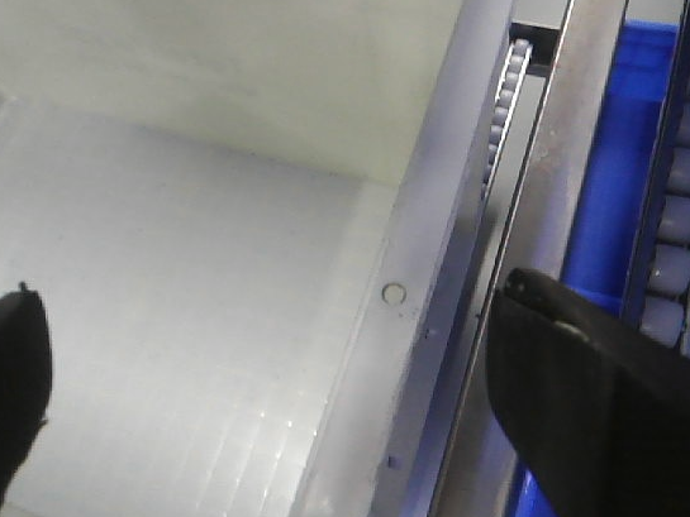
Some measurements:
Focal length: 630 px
Which is closest to the camera between point 484,453 and point 662,371?
Answer:
point 662,371
In three-dimensional space, how far apart are point 163,25 and point 407,242, in mm?
Answer:
229
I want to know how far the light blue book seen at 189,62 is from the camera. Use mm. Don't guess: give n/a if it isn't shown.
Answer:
n/a
i need the depth for the steel rail seen at 558,205
Use mm. Don't guess: give n/a if it isn't shown.
Answer:
345
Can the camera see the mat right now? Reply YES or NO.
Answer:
NO.
